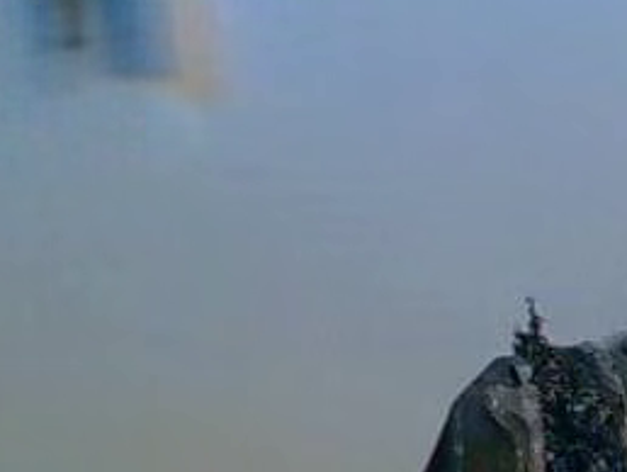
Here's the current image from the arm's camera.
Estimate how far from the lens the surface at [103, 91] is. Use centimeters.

47.5 cm.

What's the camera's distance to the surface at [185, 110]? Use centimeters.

48.8 cm.

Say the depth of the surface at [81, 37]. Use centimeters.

46.5 cm.

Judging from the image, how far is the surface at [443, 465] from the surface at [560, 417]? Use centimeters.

1.1 cm.

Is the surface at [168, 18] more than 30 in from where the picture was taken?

No.

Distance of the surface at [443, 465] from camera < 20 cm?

Yes.

